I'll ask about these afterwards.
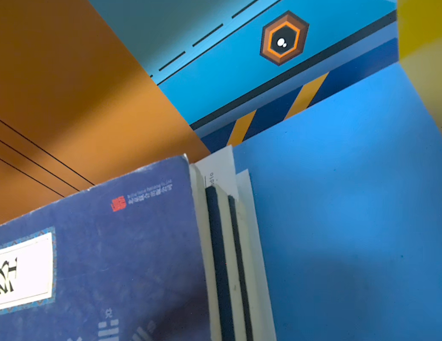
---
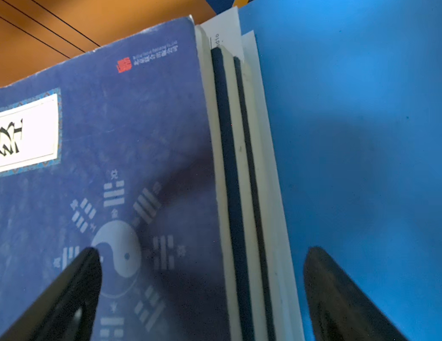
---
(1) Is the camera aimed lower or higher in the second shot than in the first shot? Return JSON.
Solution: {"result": "lower"}
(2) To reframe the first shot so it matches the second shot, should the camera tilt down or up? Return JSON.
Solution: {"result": "down"}
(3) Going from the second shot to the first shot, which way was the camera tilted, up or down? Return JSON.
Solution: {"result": "up"}
